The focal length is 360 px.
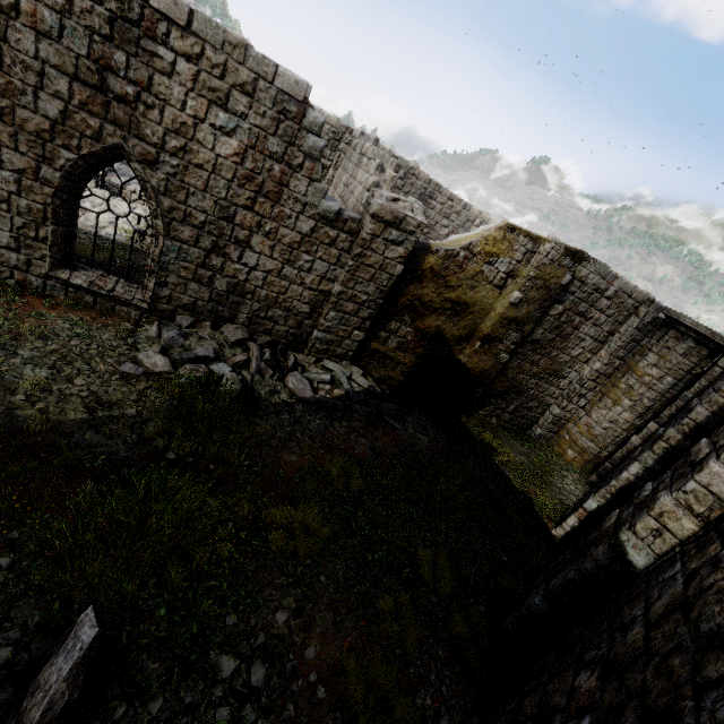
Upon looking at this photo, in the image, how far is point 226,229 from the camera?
27.3ft

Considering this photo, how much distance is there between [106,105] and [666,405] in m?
17.0

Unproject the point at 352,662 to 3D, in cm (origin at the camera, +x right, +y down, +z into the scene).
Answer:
(-12, 380, 457)

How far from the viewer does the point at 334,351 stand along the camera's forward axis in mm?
10430

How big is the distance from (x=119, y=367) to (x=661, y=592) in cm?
915

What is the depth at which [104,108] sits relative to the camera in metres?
6.83

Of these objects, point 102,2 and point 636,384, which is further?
point 636,384

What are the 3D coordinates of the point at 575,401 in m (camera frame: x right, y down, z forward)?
(7.89, 1.44, 13.39)

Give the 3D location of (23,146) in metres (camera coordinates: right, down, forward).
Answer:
(-6.46, -4.11, 6.90)

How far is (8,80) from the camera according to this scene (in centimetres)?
638

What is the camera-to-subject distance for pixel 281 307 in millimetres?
9602

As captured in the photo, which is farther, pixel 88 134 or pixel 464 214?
pixel 464 214

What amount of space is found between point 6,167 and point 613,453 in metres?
18.3

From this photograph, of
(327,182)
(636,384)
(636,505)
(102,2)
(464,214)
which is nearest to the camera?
(636,505)

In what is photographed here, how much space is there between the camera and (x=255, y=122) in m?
7.33

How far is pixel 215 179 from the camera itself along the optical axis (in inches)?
306

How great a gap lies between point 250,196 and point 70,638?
7.81m

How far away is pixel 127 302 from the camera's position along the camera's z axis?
29.1 feet

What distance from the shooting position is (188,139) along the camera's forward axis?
7.31 metres

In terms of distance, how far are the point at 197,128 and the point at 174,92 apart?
640mm

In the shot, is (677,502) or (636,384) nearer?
(677,502)

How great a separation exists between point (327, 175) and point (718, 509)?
17146mm

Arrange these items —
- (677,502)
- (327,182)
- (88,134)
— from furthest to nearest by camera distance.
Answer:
(327,182) > (88,134) > (677,502)
